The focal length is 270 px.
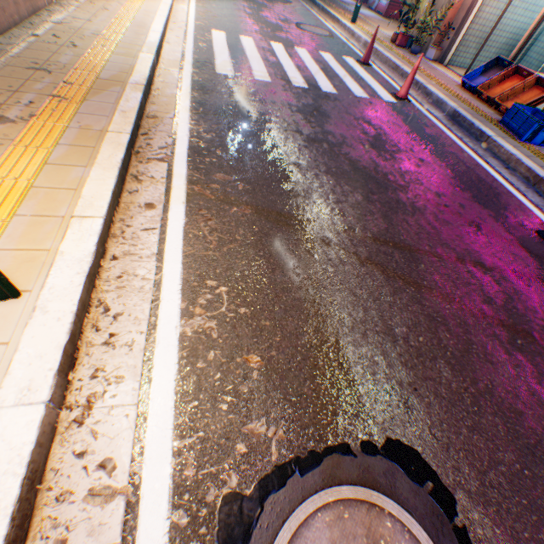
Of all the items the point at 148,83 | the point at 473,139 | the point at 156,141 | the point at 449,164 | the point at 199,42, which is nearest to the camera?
the point at 156,141

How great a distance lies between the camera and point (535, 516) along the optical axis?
5.36ft

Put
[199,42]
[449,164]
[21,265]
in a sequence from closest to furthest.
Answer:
[21,265] → [449,164] → [199,42]

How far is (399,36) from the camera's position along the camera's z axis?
9.44 m

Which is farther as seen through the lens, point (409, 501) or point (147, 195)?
point (147, 195)

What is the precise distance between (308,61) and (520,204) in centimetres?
595

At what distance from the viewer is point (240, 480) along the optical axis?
1477 millimetres

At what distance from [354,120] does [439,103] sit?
301 centimetres

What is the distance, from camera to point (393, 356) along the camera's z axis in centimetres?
213

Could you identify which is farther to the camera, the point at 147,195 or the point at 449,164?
the point at 449,164

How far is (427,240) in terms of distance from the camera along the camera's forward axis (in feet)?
10.4

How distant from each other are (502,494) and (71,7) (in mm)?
9336

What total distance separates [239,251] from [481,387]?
88.4 inches

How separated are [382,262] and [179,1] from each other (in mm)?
10871

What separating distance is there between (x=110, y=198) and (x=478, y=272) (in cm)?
374

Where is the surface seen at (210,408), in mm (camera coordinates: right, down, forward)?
(-377, 835, 1665)

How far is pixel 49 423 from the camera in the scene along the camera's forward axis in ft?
4.48

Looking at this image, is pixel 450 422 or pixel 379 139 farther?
pixel 379 139

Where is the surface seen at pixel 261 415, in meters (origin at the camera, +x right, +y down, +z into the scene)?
(-0.07, 0.89, 1.70)

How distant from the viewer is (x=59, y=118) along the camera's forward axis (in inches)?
114

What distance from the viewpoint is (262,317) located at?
6.97ft

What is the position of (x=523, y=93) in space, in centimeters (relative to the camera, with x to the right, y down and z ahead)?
(595, -422, 644)

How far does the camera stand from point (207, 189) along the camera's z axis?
2986 mm
